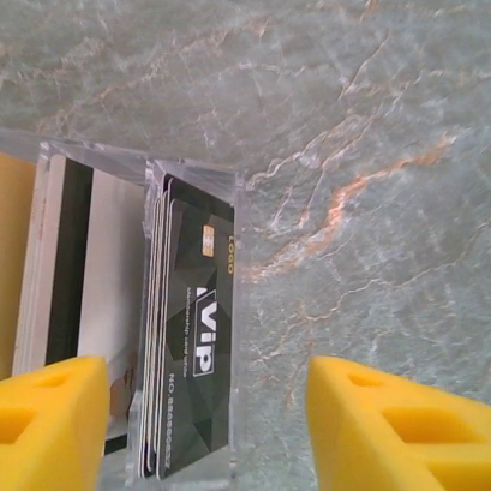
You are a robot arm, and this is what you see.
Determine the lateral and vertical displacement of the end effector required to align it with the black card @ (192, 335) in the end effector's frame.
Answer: The gripper should go 0.5 cm to the left and 3.8 cm down.
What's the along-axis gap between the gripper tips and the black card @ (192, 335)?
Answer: Around 5.5 cm to go.
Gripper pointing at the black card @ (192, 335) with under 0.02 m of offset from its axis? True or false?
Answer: False
